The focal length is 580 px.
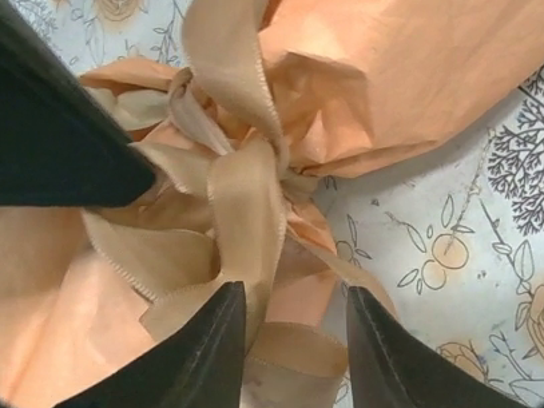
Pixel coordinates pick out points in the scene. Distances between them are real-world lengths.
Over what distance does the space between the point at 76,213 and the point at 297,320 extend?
3.36 inches

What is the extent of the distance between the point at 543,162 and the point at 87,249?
0.146 metres

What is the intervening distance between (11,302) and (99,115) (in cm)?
9.8

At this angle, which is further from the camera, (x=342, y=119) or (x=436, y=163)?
(x=436, y=163)

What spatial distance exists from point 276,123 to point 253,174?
0.016 metres

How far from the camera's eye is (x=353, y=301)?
5.03 inches

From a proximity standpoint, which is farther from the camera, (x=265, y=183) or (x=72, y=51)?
(x=72, y=51)

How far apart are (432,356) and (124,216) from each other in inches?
3.86

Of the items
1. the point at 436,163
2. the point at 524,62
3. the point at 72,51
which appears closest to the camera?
the point at 524,62

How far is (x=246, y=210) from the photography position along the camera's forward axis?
152 millimetres

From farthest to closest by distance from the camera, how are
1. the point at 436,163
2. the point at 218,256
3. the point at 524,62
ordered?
the point at 436,163
the point at 218,256
the point at 524,62

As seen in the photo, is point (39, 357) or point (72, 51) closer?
point (39, 357)

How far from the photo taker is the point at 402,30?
0.426 feet

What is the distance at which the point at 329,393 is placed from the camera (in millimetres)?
155

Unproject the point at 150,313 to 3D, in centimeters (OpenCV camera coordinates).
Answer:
(-3.1, 2.9, 15.0)

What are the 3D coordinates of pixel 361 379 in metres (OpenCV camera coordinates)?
(0.017, 0.032, 0.105)

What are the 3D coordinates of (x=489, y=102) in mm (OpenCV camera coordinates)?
(58, -27, 151)

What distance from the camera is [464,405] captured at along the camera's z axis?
71 mm

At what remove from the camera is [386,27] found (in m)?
0.131

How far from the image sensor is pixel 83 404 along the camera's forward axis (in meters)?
0.075

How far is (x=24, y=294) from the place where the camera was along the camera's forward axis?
203 millimetres

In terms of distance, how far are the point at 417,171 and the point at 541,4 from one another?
72 millimetres

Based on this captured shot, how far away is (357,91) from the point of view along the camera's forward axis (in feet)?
0.470
